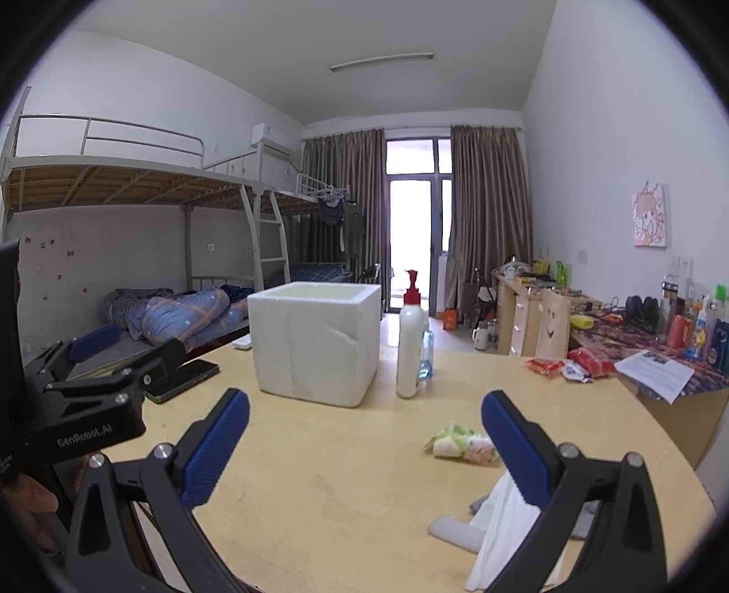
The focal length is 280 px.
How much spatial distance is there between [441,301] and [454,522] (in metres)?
3.75

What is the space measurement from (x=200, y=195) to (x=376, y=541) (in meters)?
2.52

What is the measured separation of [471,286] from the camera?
3.14 m

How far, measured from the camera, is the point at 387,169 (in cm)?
368.8

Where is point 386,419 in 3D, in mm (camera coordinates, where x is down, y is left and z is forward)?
(151, -30, 368)

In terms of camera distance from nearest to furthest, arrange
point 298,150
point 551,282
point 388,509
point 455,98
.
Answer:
point 388,509, point 551,282, point 455,98, point 298,150

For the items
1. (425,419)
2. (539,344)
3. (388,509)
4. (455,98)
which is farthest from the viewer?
(455,98)

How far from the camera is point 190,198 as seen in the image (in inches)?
76.20

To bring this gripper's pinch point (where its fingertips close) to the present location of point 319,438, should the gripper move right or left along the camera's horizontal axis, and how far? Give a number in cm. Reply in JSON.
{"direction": "left", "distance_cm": 5.8}

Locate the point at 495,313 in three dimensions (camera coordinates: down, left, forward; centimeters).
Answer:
(3.1, -141.3, 280.9)

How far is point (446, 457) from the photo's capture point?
0.930 ft

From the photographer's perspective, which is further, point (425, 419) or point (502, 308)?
point (502, 308)

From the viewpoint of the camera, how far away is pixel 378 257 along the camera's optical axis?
382.0 centimetres

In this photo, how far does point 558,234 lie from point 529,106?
1842mm

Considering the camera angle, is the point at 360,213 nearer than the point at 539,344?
No

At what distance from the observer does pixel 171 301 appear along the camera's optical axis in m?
1.35

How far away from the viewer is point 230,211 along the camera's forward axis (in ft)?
9.28

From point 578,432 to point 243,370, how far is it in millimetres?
589

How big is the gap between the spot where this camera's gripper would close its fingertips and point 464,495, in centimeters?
20.0

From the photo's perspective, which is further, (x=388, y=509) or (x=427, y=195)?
(x=427, y=195)

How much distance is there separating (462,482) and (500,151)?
12.997ft

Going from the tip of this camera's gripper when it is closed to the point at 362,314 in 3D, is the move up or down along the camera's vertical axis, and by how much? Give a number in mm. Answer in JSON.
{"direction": "up", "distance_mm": 32}

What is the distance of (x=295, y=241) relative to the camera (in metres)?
4.08

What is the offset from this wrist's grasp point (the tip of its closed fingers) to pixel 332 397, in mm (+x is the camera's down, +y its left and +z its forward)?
(90, 48, 267)

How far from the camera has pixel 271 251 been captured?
3.59 m

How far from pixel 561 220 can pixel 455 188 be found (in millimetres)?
1627

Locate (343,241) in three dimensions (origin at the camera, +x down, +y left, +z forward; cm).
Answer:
(-88.3, 27.5, 352.6)
